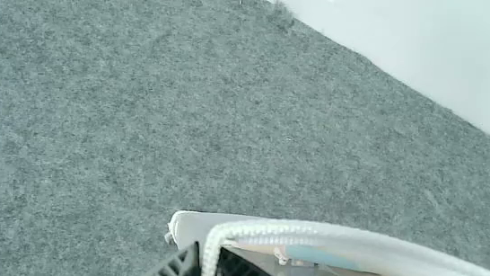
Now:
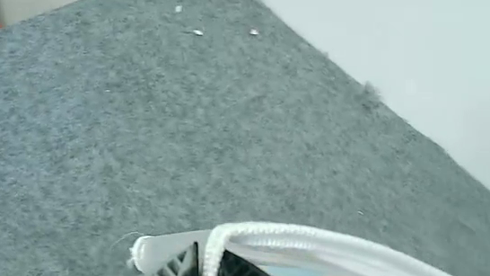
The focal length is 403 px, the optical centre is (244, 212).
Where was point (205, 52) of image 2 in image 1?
out of view
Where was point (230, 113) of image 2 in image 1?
[134, 60]
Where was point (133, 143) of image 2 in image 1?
[33, 111]
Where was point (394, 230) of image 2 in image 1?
[326, 149]
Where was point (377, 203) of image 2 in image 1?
[305, 125]
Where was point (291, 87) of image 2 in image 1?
[197, 19]
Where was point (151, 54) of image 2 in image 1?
[35, 11]
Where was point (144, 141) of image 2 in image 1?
[44, 107]
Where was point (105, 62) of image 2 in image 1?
out of view
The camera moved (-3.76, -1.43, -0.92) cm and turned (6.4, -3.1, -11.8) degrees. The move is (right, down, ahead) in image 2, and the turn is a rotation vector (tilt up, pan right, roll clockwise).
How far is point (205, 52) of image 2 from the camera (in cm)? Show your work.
Match in image 1: out of view, so can't triangulate
Estimated depth ≈ 40.6 cm
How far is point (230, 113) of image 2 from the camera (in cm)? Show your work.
Match in image 1: (134, 60)
Lens distortion: small
Corrected for the turn = (134, 60) rotated by (-6.4, 3.1, 11.8) degrees = (188, 95)
Shift in x = 188 − 230 = -42 px
Pixels from centre = 188 − 244 = -56 px
Depth = (focal length × move right − pixels from centre × move ahead) ÷ shift = (403 × (-3.76) − (-56) × (-0.92)) ÷ (-42) = (-1515.28 − 51.52) ÷ (-42) = -1566.8 ÷ (-42) = 37.3 cm
